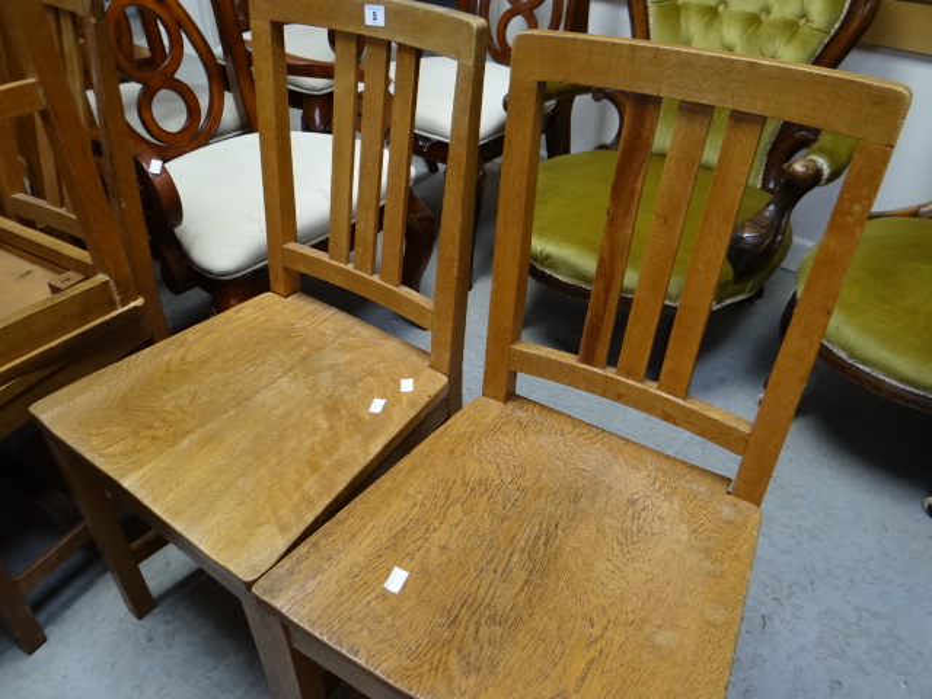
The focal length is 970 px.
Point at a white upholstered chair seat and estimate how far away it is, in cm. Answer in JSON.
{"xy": [242, 203], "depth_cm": 169.0}
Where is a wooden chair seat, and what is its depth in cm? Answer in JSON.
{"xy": [246, 423], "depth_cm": 122.6}
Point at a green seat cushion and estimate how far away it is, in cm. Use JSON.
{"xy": [586, 220], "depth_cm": 178.1}
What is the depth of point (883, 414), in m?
1.892
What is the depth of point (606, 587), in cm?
104.6
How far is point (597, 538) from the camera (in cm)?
109.7
